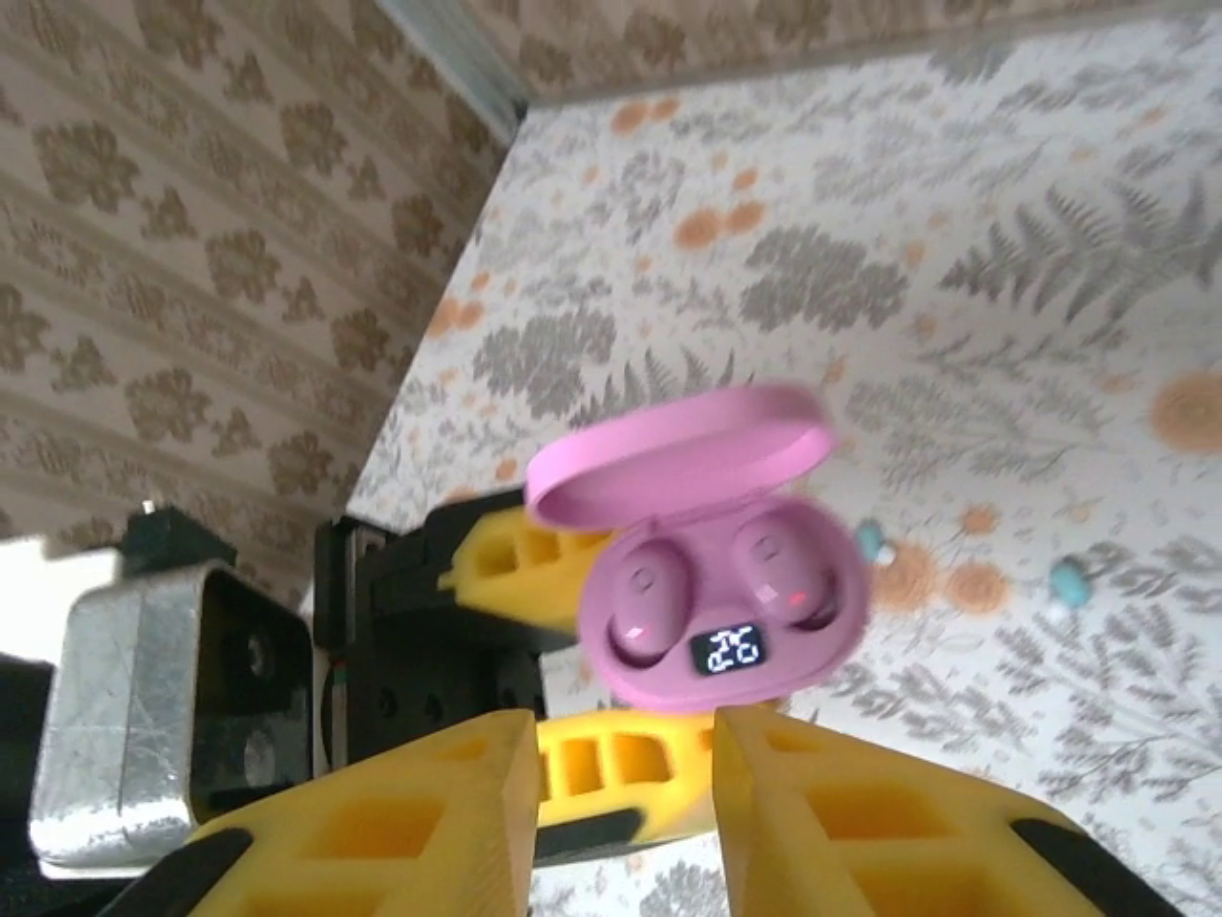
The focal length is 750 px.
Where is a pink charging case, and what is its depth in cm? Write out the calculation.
Location: (680, 476)
Edges: (584, 586), (837, 520)
Size in the image = √((837 - 584)² + (586 - 520)²) = 261 px
Real size ≈ 5.4 cm
Distance = focal length × real size / size in the image = 750 × 5.4 / 261 = 15.5 cm
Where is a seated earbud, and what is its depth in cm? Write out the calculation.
Location: (652, 593)
Edges: (646, 666), (655, 542)
Size in the image = √((655 - 646)² + (666 - 542)²) = 124 px
Real size ≈ 2.5 cm
Distance = focal length × real size / size in the image = 750 × 2.5 / 124 = 15.1 cm
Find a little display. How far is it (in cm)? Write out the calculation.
Location: (732, 648)
Edges: (692, 657), (762, 642)
Size in the image = √((762 - 692)² + (657 - 642)²) = 72 px
Real size ≈ 1.4 cm
Distance = focal length × real size / size in the image = 750 × 1.4 / 72 = 14.6 cm
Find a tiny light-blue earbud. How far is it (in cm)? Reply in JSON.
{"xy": [1066, 581], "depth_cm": 37.2}
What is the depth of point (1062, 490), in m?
0.40
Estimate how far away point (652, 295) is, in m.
0.61
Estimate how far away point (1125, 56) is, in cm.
47.4
